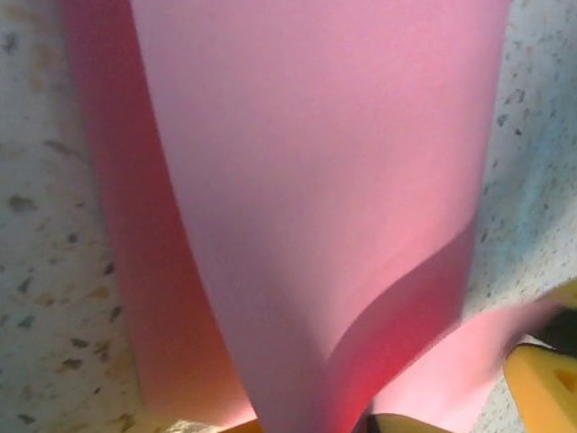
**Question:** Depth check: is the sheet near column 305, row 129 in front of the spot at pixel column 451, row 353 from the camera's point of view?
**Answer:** Yes

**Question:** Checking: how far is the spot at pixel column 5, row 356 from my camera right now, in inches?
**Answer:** 2.6 in

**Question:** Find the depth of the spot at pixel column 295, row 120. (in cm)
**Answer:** 8.4 cm

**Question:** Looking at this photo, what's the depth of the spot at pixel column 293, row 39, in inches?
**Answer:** 3.1 in

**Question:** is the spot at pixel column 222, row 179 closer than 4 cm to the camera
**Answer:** No

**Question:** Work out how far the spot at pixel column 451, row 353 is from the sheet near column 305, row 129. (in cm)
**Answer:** 8.6 cm

